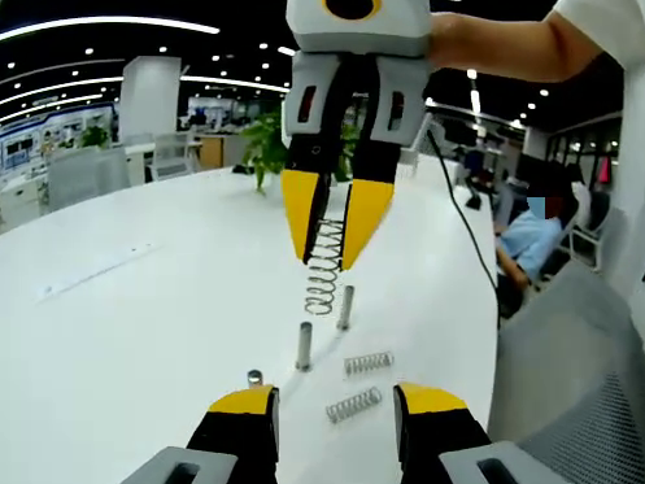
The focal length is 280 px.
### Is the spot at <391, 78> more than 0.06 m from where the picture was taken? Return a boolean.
True

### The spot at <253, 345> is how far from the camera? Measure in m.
0.285 m

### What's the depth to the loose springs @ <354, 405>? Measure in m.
0.225 m

